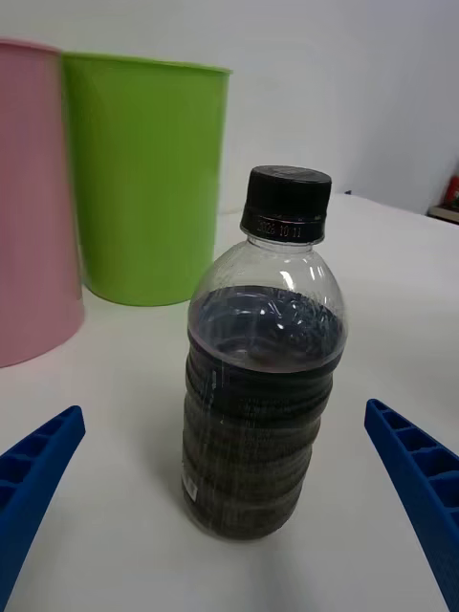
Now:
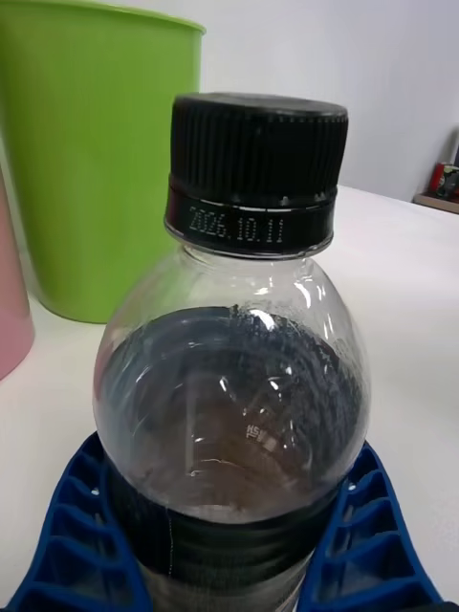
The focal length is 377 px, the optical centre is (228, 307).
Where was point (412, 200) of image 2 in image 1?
[426, 212]
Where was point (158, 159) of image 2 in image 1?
[191, 174]
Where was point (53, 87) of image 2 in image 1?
[114, 119]
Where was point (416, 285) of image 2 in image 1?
[411, 287]
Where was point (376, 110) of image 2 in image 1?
[390, 126]
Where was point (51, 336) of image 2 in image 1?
[97, 315]
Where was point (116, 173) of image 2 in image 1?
[157, 185]
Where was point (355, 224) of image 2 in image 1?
[362, 232]
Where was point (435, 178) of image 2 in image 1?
[451, 190]
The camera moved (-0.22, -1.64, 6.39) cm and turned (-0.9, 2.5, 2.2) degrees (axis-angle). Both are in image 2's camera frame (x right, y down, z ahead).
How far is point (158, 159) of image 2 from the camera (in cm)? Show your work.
In image 1: (191, 174)
Lens distortion: small
Without the rotation = (191, 174) rotated by (0.9, -2.5, -2.2) degrees = (169, 168)
Shift in x = 169 − 158 = 11 px
Pixels from centre = 169 − 228 = -59 px
Depth = (focal length × move right − pixels from centre × move ahead) ÷ shift = (377 × (-0.22) − (-59) × 6.39) ÷ 11 = (-82.94 − (-377.01)) ÷ 11 = 294.07 ÷ 11 = 26.7 cm
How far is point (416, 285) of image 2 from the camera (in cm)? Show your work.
In image 1: (411, 287)
Lens distortion: small
Without the rotation = (411, 287) rotated by (0.9, -2.5, -2.2) degrees = (390, 275)
Shift in x = 390 − 416 = -26 px
Pixels from centre = 390 − 228 = 162 px
Depth = (focal length × move right − pixels from centre × move ahead) ÷ shift = (377 × (-0.22) − 162 × 6.39) ÷ (-26) = (-82.94 − 1035.18) ÷ (-26) = -1118.12 ÷ (-26) = 43.0 cm
